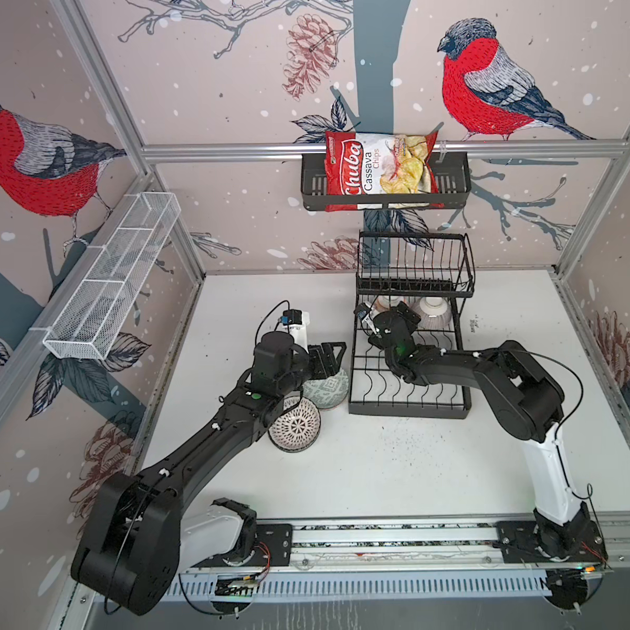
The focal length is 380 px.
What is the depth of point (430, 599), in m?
0.70
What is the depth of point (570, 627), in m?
0.67
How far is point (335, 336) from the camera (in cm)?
107.3
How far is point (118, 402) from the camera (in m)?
0.88
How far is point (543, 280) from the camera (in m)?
1.22
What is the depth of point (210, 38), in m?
0.79
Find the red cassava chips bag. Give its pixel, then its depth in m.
(355, 162), 0.882 m
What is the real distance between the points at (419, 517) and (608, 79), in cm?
104.1
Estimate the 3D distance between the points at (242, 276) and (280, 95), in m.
0.57
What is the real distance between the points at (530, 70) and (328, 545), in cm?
108.9
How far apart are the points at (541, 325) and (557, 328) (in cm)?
4.5
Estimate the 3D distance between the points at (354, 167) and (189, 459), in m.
0.68
